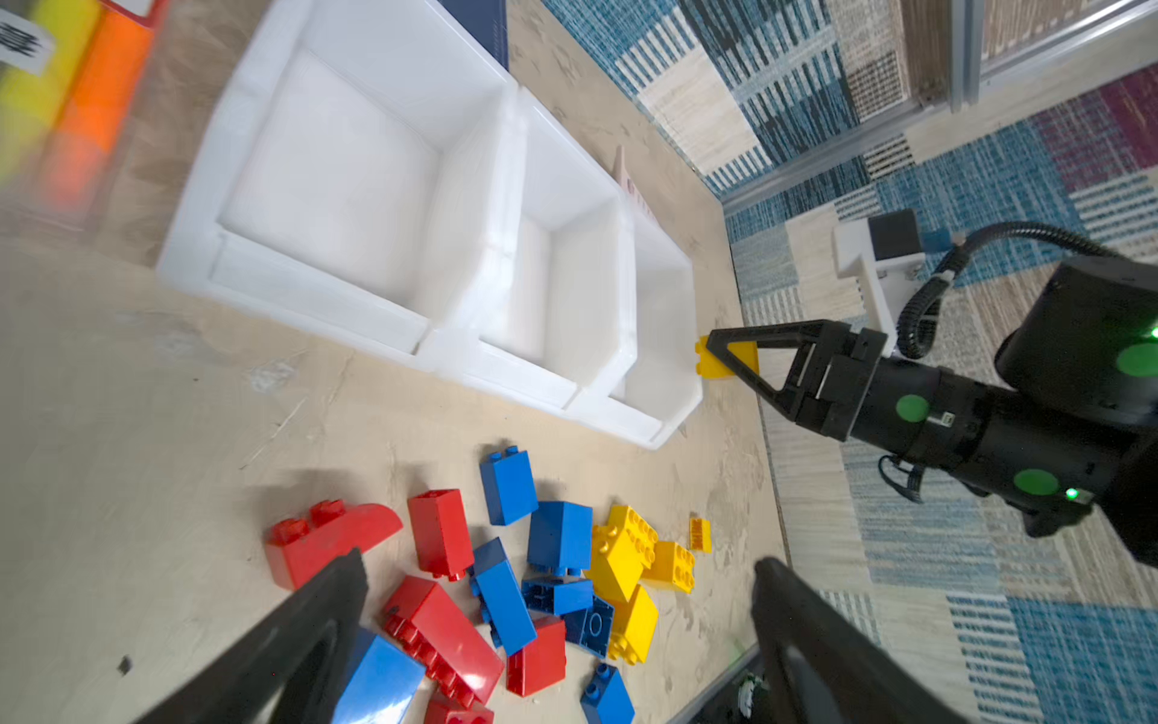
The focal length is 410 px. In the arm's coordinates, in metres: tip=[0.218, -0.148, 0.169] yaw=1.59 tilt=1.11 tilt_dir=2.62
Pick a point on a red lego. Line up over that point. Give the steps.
Red lego: at (440, 531)
Spot straight below the gripper: (308, 563)
Error right in the picture ≈ 0.051 m
Error up in the picture ≈ 0.013 m
Picture right, in the arm's axes = (cos(yaw), sin(yaw)) = (cos(1.59), sin(1.59)) = (-0.019, 1.000)
Picture up, in the arm's axes = (-sin(yaw), cos(yaw)) = (-1.000, -0.019)
Move = error right × picture right + error up × picture up = 0.051 × (-0.019, 1.000) + 0.013 × (-1.000, -0.019) = (-0.014, 0.051) m
Goal = tip + move = (0.218, -0.148) + (-0.014, 0.051) = (0.204, -0.097) m
Distance to move = √((-0.014)² + 0.051²) = 0.053 m
Lined up before the move (within 0.02 m)? 0.053 ≥ 0.02, so no
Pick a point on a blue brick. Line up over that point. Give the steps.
Blue brick: at (508, 484)
Spot straight below the gripper: (308, 563)
Error right in the picture ≈ 0.107 m
Error up in the picture ≈ 0.041 m
Picture right, in the arm's axes = (cos(yaw), sin(yaw)) = (cos(1.59), sin(1.59)) = (-0.019, 1.000)
Picture up, in the arm's axes = (-sin(yaw), cos(yaw)) = (-1.000, -0.019)
Move = error right × picture right + error up × picture up = 0.107 × (-0.019, 1.000) + 0.041 × (-1.000, -0.019) = (-0.043, 0.106) m
Goal = tip + move = (0.218, -0.148) + (-0.043, 0.106) = (0.175, -0.042) m
Distance to move = √((-0.043)² + 0.106²) = 0.114 m
Lined up before the move (within 0.02 m)? 0.114 ≥ 0.02, so no
